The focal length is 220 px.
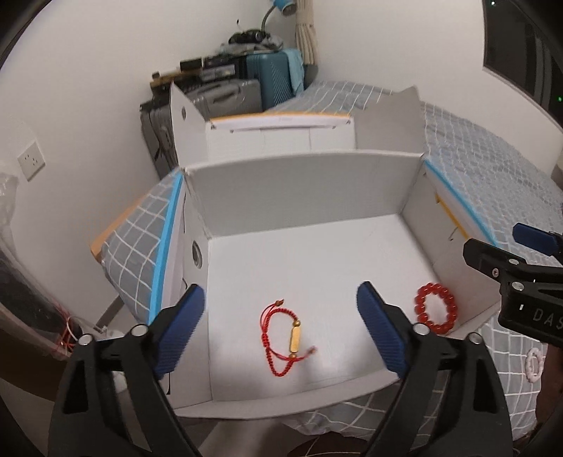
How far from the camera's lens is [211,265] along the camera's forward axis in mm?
278

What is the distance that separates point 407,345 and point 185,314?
0.306 ft

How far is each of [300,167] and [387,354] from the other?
21.9 centimetres

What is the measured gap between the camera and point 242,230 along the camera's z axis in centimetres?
30.7

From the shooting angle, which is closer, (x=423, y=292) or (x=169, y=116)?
(x=423, y=292)

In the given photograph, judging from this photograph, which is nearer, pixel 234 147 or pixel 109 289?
pixel 234 147

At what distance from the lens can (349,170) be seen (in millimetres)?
261

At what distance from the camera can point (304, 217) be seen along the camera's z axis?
310 mm

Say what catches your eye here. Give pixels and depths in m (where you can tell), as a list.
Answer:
- bed cover [493, 169]
- red cord bracelet [283, 339]
- open white box [306, 197]: 0.283 m
- red bead bracelet [435, 309]

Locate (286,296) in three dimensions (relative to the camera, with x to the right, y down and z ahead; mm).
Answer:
(7, 78, 251)

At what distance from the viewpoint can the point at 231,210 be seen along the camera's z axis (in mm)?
276

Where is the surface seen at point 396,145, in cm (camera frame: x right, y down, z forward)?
(20.4, -15.2, 31.9)

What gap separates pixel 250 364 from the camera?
0.197m

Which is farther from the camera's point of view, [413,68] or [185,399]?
[413,68]

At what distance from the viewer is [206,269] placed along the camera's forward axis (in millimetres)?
267

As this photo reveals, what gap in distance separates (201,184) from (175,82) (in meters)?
0.634

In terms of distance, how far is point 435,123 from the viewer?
28.23 inches

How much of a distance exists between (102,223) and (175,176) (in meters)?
0.497
